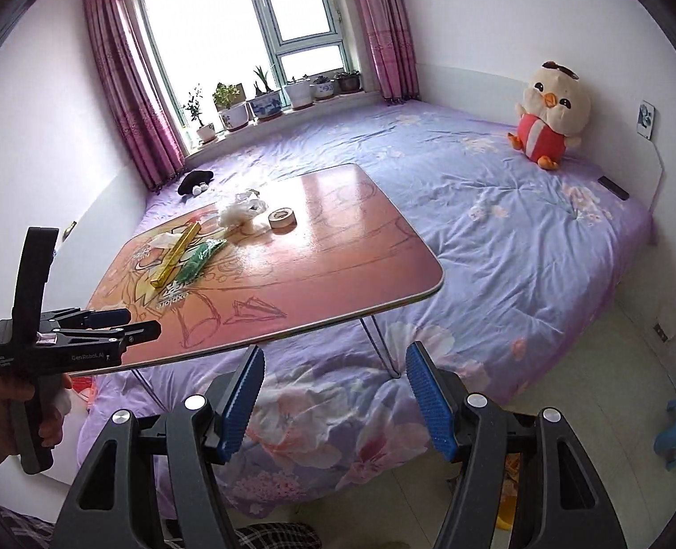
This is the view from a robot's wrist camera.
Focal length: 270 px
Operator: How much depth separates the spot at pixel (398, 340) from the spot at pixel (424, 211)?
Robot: In this image, the spot at pixel (424, 211) is behind the spot at pixel (398, 340) by roughly 11.3 inches.
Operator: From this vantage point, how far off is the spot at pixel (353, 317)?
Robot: By my estimate, the spot at pixel (353, 317) is 9.5 inches from the camera.
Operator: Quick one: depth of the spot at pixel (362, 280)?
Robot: The distance from the camera to the spot at pixel (362, 280) is 10.6 inches.
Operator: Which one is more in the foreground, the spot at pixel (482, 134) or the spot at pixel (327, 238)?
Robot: Weighing the spot at pixel (482, 134) against the spot at pixel (327, 238) for camera distance, the nearer is the spot at pixel (327, 238).
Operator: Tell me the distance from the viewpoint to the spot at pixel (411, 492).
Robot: The z-distance from the camera to the spot at pixel (411, 492) is 24.3 inches.
